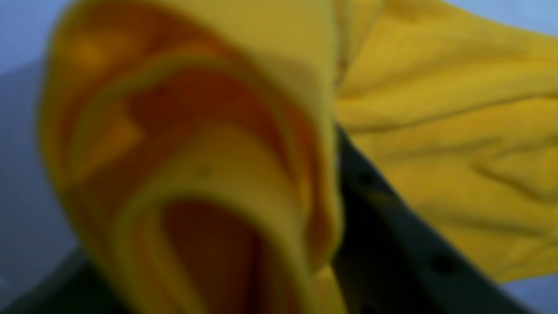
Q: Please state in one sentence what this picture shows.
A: The picture shows a close view of yellow fabric, with a blurred, curled fold in the foreground and a wrinkled portion lying on a pale bluish-grey surface.
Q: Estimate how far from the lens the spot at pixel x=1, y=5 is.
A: 11.9 centimeters
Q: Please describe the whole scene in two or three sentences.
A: Yellow fabric fills much of the view, with a blurred, looping fold close to the camera on the left and a flatter, creased area on the right. Dark, out-of-focus shapes appear along the lower part of the picture. The background is a plain, pale bluish-grey surface.
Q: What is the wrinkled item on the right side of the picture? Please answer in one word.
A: Cloth
